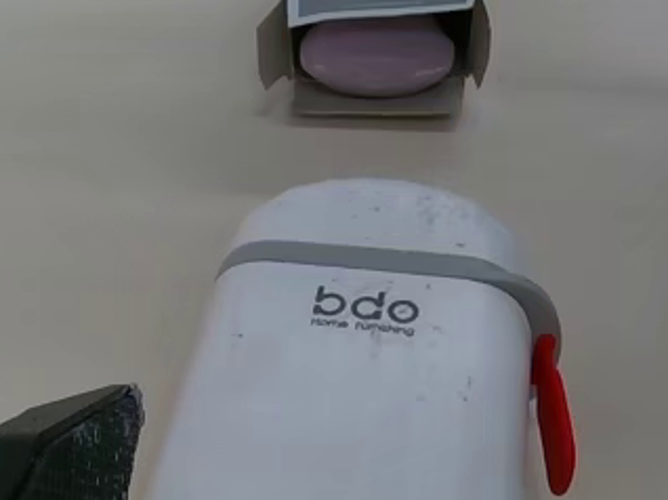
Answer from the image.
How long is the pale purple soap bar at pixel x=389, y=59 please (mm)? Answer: 47 millimetres
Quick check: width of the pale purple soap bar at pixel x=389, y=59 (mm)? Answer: 23 millimetres
